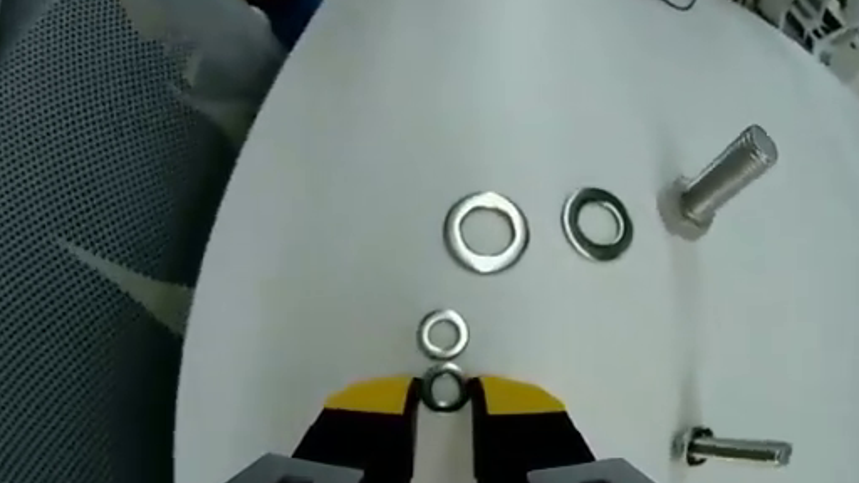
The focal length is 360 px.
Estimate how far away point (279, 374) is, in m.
0.124
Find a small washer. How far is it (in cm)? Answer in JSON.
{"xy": [445, 316], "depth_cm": 13.4}
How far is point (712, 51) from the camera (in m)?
0.225
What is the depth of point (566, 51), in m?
0.202
